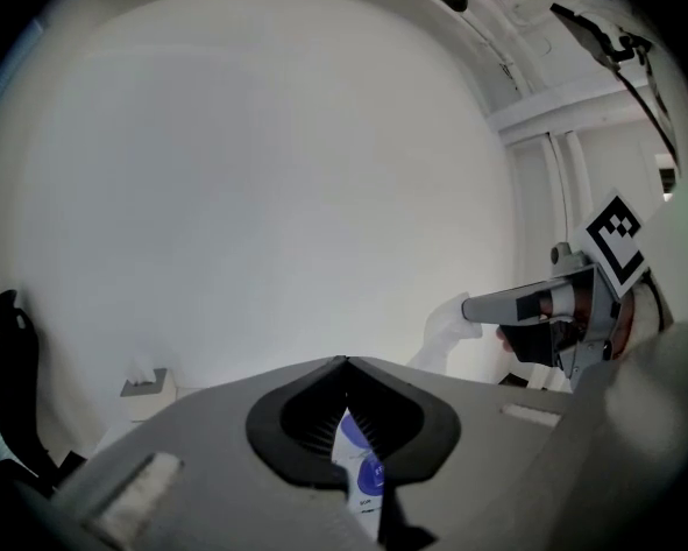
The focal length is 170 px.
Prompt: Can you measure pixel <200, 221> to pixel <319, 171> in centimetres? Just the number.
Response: 31.9

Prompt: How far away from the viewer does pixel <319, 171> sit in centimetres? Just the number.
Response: 41.9

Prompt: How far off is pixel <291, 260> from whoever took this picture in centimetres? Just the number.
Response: 41.7

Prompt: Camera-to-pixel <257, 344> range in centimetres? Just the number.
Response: 40.2

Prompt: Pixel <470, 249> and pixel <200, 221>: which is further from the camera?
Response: pixel <470, 249>

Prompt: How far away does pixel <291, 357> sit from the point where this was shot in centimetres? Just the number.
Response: 43.5

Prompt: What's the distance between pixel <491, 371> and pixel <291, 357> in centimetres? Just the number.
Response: 138.4

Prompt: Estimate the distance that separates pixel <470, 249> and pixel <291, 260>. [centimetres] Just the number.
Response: 75.0

